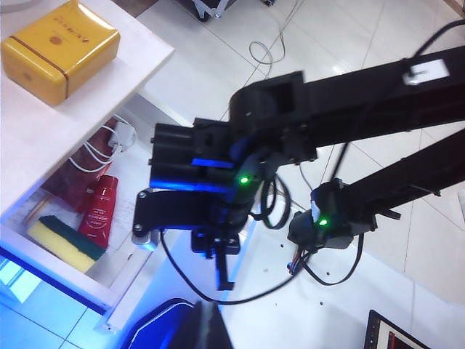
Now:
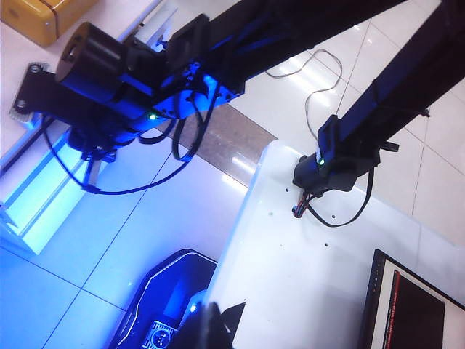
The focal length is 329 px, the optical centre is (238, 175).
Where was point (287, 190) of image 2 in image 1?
[282, 245]
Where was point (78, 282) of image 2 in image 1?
[61, 333]
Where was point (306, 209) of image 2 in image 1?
[301, 266]
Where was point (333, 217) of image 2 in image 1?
[328, 273]
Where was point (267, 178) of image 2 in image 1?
[262, 234]
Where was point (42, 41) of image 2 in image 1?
[51, 101]
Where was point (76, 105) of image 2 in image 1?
moved
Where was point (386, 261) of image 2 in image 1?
[381, 322]
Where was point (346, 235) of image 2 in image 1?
[340, 294]
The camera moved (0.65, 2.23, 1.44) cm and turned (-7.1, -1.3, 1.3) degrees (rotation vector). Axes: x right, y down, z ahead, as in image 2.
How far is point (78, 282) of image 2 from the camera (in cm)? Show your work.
In image 1: (61, 333)
Lens distortion: small
With the camera's turn undone = (61, 333) rotated by (7.1, 1.3, -1.3) degrees = (82, 288)
Shift in y = 288 - 282 = 6 px, too small to triangulate
Depth by eye ≈ 101.1 cm
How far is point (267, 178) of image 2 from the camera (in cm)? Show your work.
In image 1: (262, 234)
Lens distortion: small
With the camera's turn undone = (262, 234) rotated by (7.1, 1.3, -1.3) degrees = (270, 192)
Shift in y = 192 - 178 = 14 px
Pixels from centre = 192 - 175 = 17 px
Depth = (focal length * move down - pixels from centre * move ahead) / shift = (329 * 2.23 - 17 * 1.44) / 14 = (733.67 - 24.48) / 14 = 709.19 / 14 = 50.7 cm
